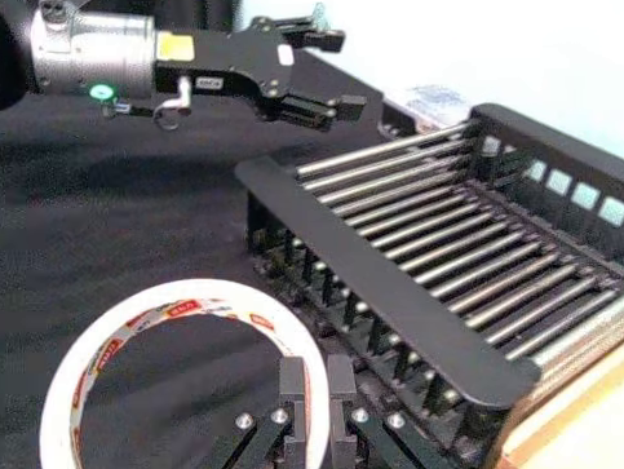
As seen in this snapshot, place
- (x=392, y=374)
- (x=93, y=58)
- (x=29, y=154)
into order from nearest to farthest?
(x=392, y=374)
(x=93, y=58)
(x=29, y=154)

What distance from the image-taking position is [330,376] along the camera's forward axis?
0.533 ft

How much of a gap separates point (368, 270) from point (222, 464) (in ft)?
0.456

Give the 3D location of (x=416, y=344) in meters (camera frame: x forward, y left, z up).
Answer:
(0.220, -0.045, -0.047)

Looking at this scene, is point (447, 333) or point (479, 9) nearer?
point (447, 333)

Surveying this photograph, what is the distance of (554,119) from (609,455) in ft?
1.123

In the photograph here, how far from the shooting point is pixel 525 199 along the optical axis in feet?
1.501

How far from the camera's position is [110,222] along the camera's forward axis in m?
0.422

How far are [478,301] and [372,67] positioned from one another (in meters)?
0.477

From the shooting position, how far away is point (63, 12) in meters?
0.314

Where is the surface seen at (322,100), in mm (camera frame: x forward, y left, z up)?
(359, -7, 96)

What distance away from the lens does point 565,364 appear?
0.249 m

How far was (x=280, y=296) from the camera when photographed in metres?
0.362

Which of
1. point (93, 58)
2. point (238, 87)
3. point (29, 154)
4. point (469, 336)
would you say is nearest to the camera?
point (469, 336)

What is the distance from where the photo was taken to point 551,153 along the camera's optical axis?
0.402 meters

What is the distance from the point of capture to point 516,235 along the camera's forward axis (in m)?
0.423

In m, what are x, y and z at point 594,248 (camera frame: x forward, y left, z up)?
(0.407, -0.224, -0.011)

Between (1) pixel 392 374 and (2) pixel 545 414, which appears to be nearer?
(2) pixel 545 414

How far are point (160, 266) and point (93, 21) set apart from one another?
178mm

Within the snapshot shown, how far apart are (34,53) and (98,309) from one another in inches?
6.93

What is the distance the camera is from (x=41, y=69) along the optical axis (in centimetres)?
33.1

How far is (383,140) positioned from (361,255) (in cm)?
34.1

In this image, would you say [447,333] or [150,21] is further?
[150,21]
